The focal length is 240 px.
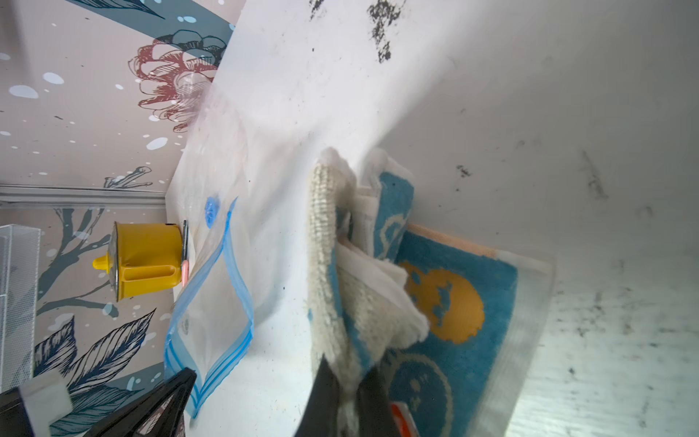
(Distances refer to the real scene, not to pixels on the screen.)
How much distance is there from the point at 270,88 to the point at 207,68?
10.02 inches

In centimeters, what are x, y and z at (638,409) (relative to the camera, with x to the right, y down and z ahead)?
(11.6, 7.2, 9.8)

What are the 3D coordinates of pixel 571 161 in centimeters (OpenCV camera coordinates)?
(10.1, -2.3, 11.0)

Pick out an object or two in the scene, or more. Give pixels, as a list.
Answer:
- folded towel (321, 234)

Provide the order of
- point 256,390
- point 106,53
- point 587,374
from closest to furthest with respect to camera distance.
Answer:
point 587,374, point 256,390, point 106,53

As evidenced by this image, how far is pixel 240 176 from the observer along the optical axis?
1.191 ft

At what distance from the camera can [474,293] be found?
5.26 inches

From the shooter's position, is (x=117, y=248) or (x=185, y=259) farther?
(x=185, y=259)

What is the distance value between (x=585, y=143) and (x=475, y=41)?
0.076 m

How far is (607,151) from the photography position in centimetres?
10.2

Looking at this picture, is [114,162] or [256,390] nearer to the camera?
[256,390]

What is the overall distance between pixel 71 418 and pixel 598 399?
955 mm

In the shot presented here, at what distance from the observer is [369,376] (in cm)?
7.5

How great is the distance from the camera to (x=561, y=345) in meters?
0.114

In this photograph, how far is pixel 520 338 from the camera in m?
0.122

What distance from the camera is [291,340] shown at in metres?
0.274

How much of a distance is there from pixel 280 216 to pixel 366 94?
0.158 meters

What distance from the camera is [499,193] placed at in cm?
13.0
